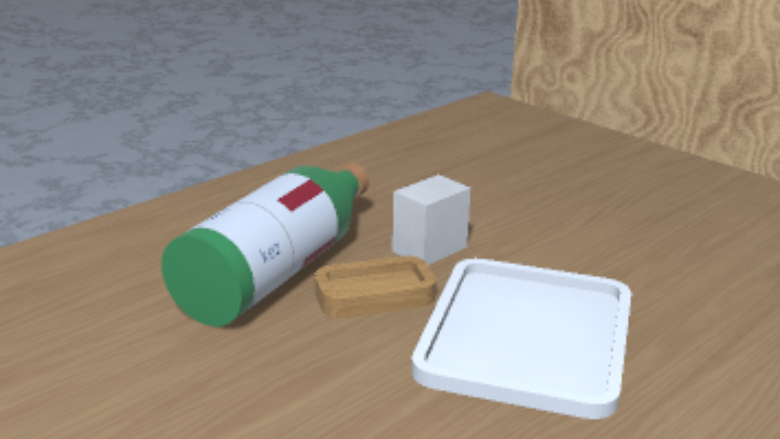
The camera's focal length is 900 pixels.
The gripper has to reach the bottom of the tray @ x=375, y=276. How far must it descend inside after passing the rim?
0.8 cm
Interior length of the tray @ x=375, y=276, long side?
6.9 cm
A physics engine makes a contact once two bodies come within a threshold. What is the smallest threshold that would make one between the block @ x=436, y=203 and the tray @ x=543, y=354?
2.7 cm
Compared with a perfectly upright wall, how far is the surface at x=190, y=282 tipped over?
0 deg
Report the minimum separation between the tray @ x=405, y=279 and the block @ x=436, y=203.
1.5 cm
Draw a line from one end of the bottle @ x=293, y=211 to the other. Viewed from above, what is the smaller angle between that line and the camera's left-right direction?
62 deg
